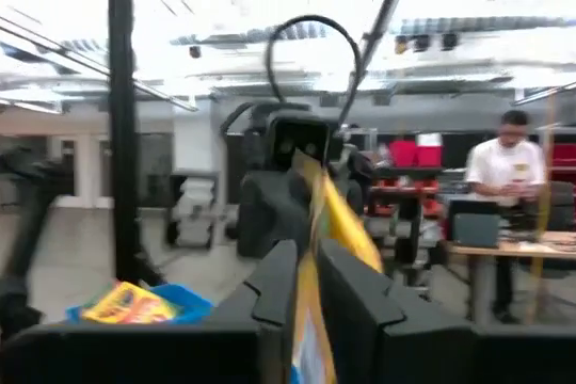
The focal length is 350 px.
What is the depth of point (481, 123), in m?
4.445
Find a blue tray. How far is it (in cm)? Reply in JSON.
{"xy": [195, 305], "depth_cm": 47.0}
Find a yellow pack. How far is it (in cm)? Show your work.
Pixel: (131, 305)
Edge pixels: (96, 302), (171, 302)
Apparent size = 171 − 96 = 75 px
True size ≈ 9.1 cm
Depth = focal length × true size / apparent size = 350 × 9.1 / 75 = 42.5 cm
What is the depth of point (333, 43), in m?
3.750
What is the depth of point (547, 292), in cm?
296.8
